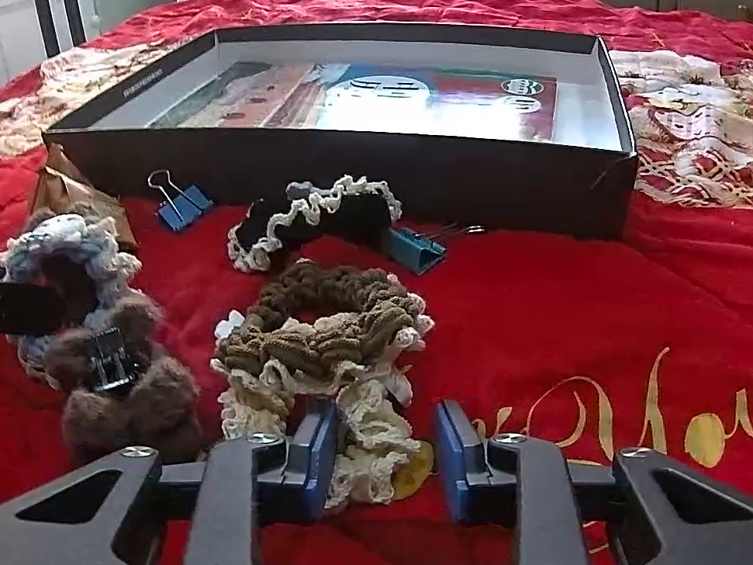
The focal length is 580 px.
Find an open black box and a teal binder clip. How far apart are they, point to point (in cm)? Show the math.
Open black box: pixel (392, 174), depth ≈ 25.1 cm
Teal binder clip: pixel (416, 249), depth ≈ 22.9 cm
Gap across the image ≈ 3.5 cm
Depth gap = 25.1 − 22.9 = 2.2 cm
Total distance = √(gap across the image² + depth gap²) = √(3.5² + 2.2²) = 4.1 cm
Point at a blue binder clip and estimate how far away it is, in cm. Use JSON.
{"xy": [181, 209], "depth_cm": 27.4}
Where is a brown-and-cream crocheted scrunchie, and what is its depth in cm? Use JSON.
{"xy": [322, 360], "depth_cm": 14.2}
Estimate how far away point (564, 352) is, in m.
0.189
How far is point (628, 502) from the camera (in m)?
0.076
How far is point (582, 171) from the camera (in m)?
0.226
